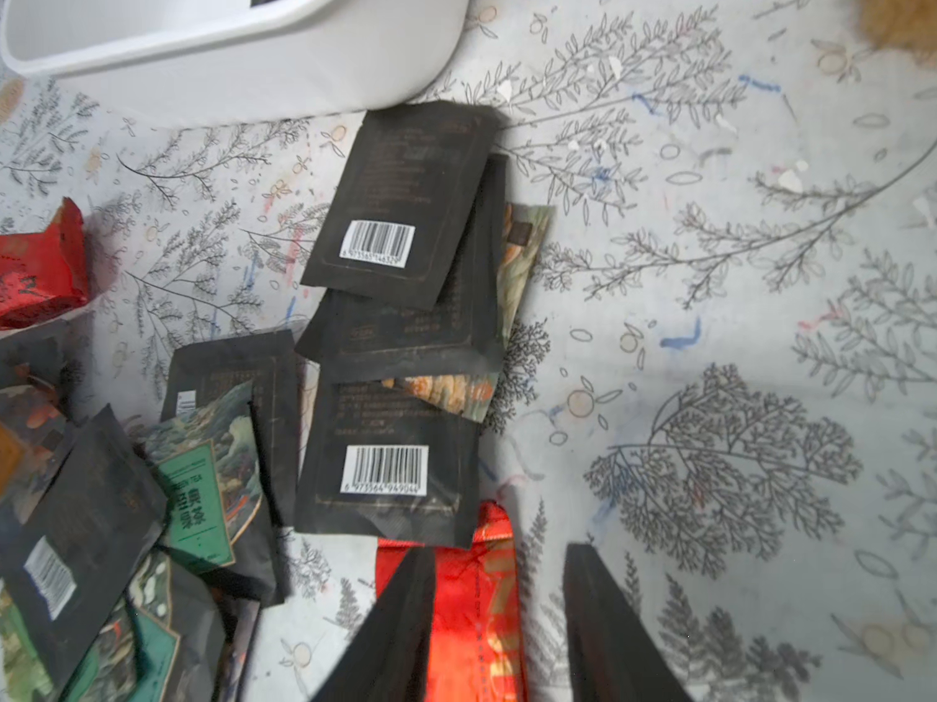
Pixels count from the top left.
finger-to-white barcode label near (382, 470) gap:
8 centimeters.
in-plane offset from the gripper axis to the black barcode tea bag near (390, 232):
4 centimeters left, then 5 centimeters up.
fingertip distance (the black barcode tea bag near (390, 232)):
12 centimeters.
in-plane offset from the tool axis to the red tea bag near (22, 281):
27 centimeters left, then 0 centimeters up.
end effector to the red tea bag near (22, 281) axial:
16 centimeters.
